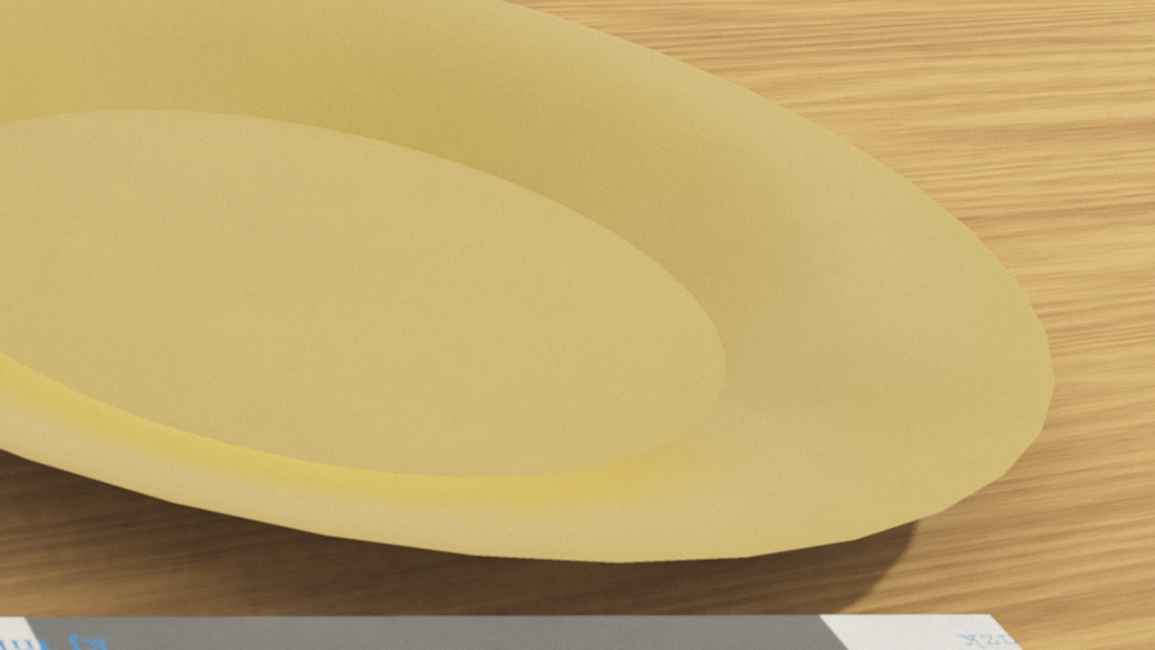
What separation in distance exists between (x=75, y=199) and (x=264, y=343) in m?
0.050

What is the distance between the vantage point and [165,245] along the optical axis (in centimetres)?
62.6

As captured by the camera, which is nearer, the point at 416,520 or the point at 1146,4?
the point at 416,520

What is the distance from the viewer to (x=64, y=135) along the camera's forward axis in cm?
65.7

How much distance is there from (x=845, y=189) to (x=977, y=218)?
5.1 cm

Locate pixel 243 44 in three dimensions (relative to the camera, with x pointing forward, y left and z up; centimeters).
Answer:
(69.4, 5.5, 4.6)

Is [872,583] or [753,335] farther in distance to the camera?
[753,335]

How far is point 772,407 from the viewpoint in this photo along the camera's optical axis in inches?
24.09

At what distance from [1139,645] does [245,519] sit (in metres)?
0.126

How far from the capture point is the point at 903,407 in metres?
0.608

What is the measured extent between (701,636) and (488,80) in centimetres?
24.7

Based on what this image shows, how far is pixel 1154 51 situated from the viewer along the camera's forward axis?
0.834 meters

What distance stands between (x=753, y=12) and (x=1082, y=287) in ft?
0.397

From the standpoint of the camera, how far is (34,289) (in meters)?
0.601

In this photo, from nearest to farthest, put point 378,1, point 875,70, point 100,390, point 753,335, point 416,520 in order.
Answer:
point 416,520 → point 100,390 → point 753,335 → point 378,1 → point 875,70

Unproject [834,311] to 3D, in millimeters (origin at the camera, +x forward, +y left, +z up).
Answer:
(643, -39, 2)

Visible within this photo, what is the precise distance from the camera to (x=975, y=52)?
80.8cm

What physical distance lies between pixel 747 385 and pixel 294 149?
94 millimetres

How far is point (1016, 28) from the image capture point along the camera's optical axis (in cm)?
82.7

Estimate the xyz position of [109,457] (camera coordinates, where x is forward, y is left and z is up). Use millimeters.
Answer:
(532, 59, -17)

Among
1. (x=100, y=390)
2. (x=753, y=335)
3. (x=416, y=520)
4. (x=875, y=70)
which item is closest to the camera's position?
(x=416, y=520)

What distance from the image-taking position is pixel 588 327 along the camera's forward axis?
632mm

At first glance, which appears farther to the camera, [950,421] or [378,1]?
[378,1]
